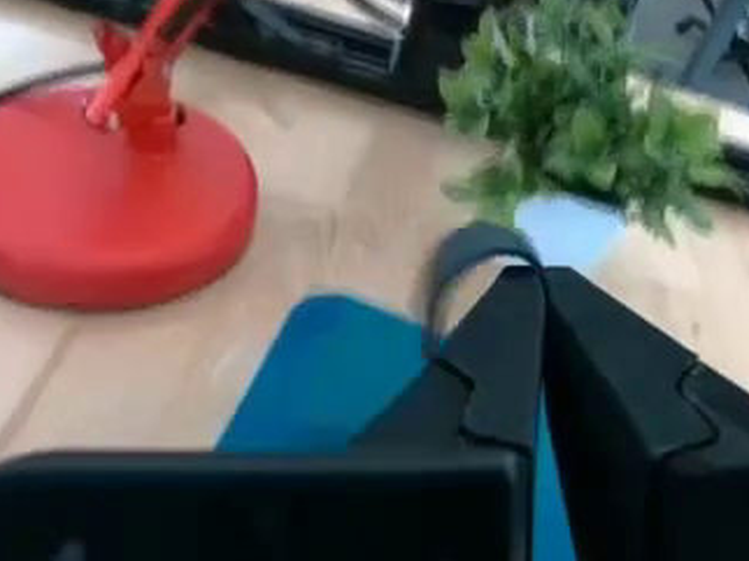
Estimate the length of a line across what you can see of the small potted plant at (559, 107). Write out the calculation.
Physical size ≈ 13.2 cm
Opposite edges: (443, 96), (714, 124)
Size in the image = √((714 - 443)² + (124 - 96)²) = 272 px
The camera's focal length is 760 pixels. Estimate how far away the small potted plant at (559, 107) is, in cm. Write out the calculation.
Depth = focal length × physical size / size in the image = 760 × 13.2 / 272 = 36.9 cm
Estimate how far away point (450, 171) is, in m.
0.51
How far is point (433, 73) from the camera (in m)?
0.53
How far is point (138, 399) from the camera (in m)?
0.31
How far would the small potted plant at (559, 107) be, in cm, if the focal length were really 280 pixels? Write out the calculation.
Depth = focal length × physical size / size in the image = 280 × 13.2 / 272 = 13.6 cm
